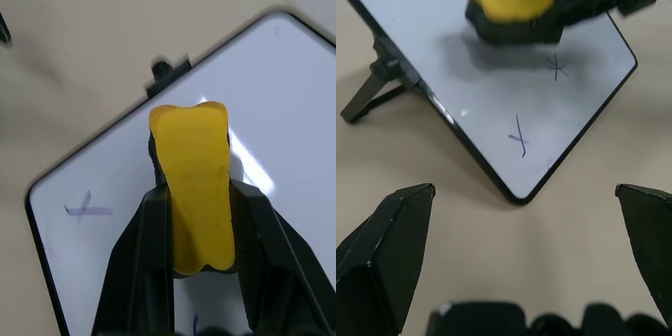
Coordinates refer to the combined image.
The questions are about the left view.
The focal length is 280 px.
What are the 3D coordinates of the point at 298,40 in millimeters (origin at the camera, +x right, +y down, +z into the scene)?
(74, -73, 155)

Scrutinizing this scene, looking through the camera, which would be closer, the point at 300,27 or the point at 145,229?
the point at 145,229

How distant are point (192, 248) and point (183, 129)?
0.042 metres

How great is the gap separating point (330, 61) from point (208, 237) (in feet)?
0.403

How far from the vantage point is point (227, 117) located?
0.104 meters

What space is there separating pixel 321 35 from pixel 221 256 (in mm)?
139

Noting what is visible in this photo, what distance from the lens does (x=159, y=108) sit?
10.7 cm

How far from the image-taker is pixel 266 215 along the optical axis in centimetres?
7.2

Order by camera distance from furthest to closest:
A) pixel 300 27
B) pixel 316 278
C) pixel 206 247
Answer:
pixel 300 27 → pixel 206 247 → pixel 316 278

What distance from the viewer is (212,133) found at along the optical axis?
3.86 inches

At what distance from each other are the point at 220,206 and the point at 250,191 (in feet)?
0.038

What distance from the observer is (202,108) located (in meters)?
0.104

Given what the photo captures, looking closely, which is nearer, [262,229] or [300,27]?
[262,229]

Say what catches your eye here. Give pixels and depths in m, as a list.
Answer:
- tick (86, 208): 0.162 m

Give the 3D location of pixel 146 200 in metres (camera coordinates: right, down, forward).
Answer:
(-0.006, 0.010, 0.081)

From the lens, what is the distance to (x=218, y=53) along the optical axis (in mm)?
167

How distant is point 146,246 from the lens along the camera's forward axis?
0.220 ft

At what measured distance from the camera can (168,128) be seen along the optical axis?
0.101 m
